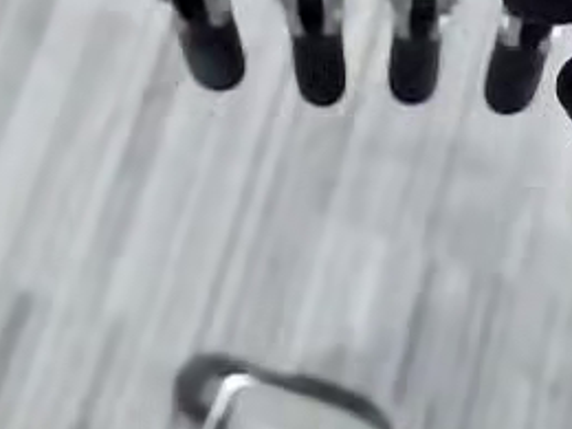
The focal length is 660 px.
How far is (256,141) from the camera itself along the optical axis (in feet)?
2.190

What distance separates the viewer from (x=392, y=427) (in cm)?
64.5

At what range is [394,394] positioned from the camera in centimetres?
65.0

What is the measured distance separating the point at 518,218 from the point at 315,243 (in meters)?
0.228

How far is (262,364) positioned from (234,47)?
1.618 ft

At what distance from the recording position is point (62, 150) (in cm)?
62.5

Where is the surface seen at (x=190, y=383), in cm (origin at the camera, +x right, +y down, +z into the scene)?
(-8.7, 15.6, 61.5)

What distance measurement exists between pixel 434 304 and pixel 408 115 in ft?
0.659

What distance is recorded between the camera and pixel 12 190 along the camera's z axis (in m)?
0.617

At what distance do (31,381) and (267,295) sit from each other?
216 millimetres

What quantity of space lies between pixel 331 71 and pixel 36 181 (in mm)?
485

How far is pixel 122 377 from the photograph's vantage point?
611 mm

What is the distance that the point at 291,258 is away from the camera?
65.5 centimetres

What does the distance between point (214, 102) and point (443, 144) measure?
0.240 metres

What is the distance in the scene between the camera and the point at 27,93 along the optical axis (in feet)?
2.069

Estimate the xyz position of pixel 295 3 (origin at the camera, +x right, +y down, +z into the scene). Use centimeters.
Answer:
(0.3, -5.0, 16.1)

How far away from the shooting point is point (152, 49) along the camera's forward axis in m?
0.641

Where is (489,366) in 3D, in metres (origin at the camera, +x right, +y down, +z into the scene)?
(0.214, 0.160, 0.671)
